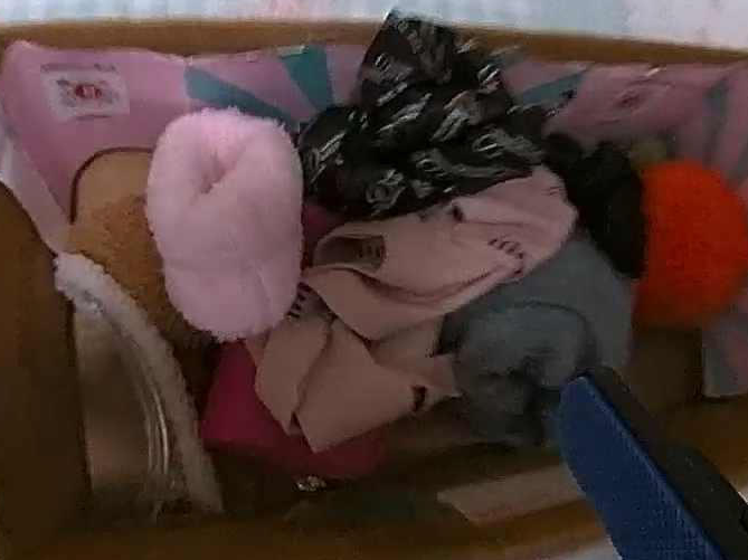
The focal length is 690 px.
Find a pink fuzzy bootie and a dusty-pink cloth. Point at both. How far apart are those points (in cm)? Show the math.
Pink fuzzy bootie: at (226, 183), depth: about 21.0 cm
Dusty-pink cloth: at (350, 360), depth: about 23.2 cm
Difference in the image plane: about 7.3 cm
Depth difference = 23.2 - 21.0 = 2.2 cm
Straight-line distance = sqrt(difference in the image plane^2 + depth difference^2) = sqrt(7.3^2 + 2.2^2) = 7.6 cm
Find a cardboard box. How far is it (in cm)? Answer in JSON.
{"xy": [39, 542], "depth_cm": 20.0}
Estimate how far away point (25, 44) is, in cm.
21.9
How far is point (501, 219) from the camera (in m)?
0.235
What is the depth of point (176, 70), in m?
0.234
